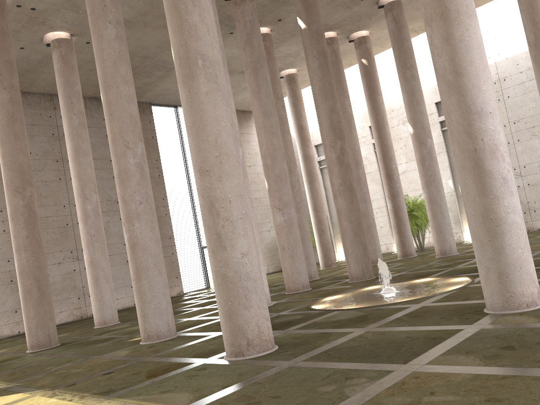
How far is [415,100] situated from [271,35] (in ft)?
21.4

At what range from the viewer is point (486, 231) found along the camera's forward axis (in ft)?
24.9

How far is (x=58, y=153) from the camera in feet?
77.5

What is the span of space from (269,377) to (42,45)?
17172 mm

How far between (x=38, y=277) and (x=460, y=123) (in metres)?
11.9

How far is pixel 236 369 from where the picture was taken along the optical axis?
721 cm

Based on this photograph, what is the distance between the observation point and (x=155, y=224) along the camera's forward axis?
39.0ft

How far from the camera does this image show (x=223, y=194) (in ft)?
26.3

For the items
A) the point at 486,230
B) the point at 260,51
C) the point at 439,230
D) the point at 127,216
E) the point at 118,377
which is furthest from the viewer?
the point at 439,230

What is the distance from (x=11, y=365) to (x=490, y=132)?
38.0 ft

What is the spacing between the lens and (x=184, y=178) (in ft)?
94.4

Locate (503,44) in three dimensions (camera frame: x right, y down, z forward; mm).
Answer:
(10999, -7439, 23885)

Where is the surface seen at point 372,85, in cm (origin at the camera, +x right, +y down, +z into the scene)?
(467, -533, 2314)

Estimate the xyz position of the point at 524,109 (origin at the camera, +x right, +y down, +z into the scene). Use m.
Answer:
(11.78, -4.30, 23.42)

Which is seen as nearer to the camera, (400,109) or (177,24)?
(177,24)

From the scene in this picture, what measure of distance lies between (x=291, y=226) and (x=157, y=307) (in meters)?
6.31

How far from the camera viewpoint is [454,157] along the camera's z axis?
803cm

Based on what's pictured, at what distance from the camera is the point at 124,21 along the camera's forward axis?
18.4 metres

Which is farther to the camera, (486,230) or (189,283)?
(189,283)

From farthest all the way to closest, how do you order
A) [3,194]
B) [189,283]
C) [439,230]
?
[189,283] → [3,194] → [439,230]

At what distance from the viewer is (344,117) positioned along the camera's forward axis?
22.4 m

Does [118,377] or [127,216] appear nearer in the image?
[118,377]

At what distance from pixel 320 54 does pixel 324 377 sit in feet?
42.4
